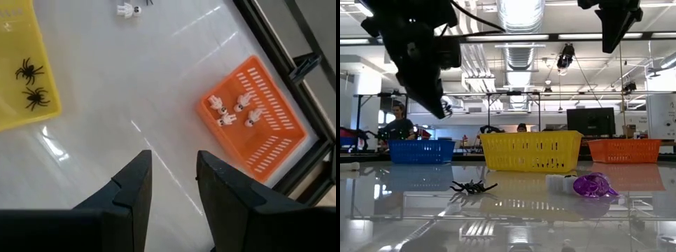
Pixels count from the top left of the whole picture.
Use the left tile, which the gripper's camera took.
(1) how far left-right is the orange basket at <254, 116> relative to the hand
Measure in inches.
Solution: The side-to-side move that centers the gripper on the orange basket at <254, 116> is 5.7 inches right.
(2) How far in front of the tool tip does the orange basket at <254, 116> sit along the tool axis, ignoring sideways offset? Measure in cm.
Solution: Counting only the direction the gripper points, the orange basket at <254, 116> is ahead of the jaw tips by 25.5 centimetres.
